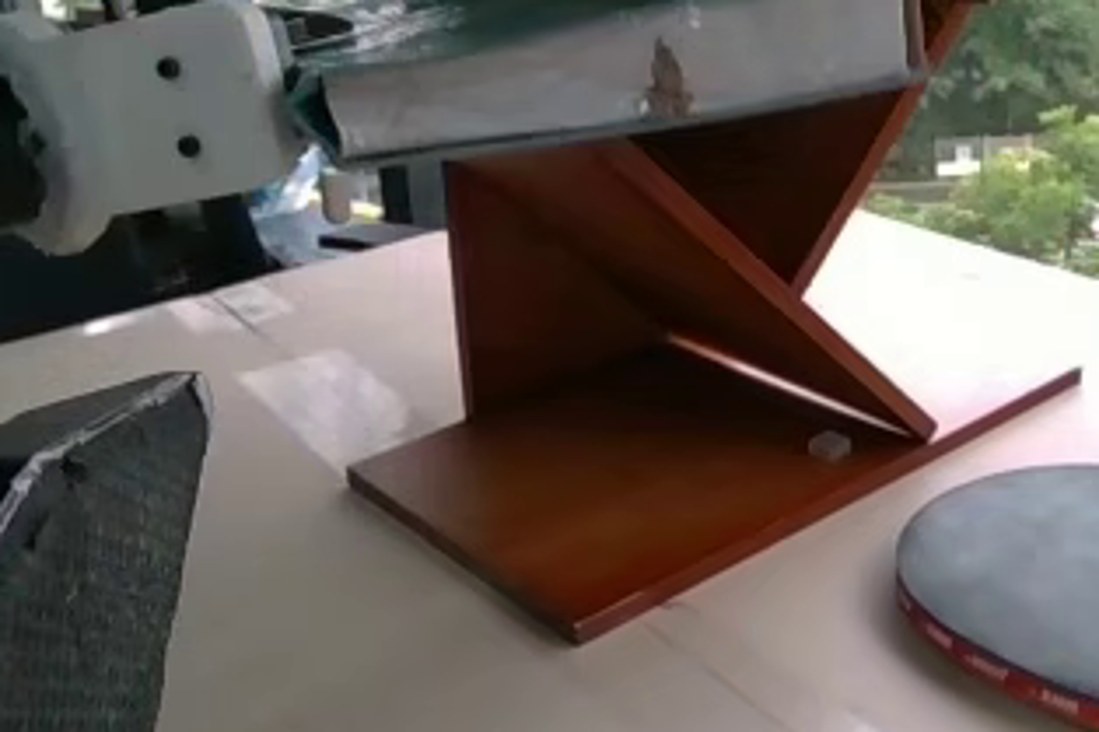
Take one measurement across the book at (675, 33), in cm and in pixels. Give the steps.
Physical span ≈ 15.8 cm
Opposite edges: (302, 72), (915, 9)
Span in the image = sqrt((915 - 302)^2 + (72 - 9)^2) = 616 px
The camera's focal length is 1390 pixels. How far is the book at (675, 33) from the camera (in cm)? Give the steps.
Depth = focal length * physical span / span in the image = 1390 * 15.8 / 616 = 35.7 cm
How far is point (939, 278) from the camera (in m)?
0.69
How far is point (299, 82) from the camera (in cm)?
32.7
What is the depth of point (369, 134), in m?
0.33
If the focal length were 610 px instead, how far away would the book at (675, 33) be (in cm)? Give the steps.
Depth = focal length * physical span / span in the image = 610 * 15.8 / 616 = 15.6 cm
